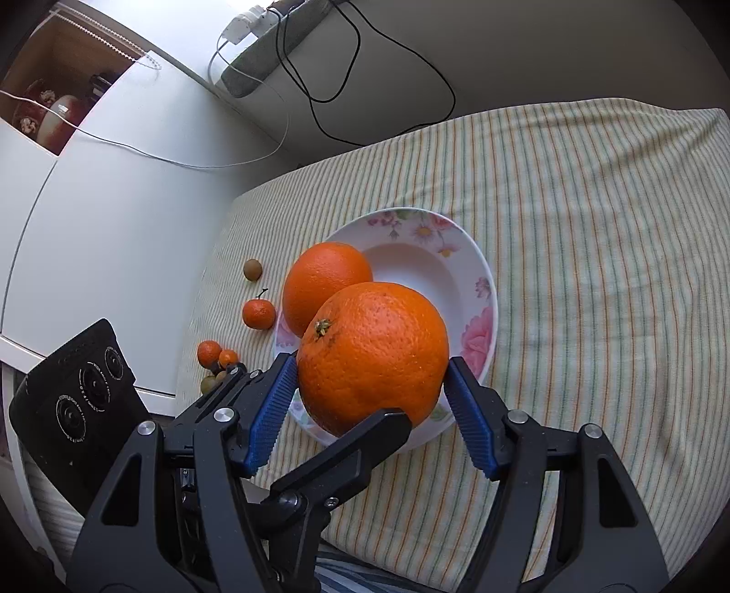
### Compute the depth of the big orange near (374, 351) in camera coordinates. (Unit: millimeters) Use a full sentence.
The estimated depth of the big orange near (374, 351) from the camera is 93mm.

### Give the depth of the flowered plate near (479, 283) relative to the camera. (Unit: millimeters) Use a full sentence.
The camera is separated from the flowered plate near (479, 283) by 147mm.

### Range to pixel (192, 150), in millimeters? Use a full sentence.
Pixel (192, 150) appears at a camera distance of 430mm.

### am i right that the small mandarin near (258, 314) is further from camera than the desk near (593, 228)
yes

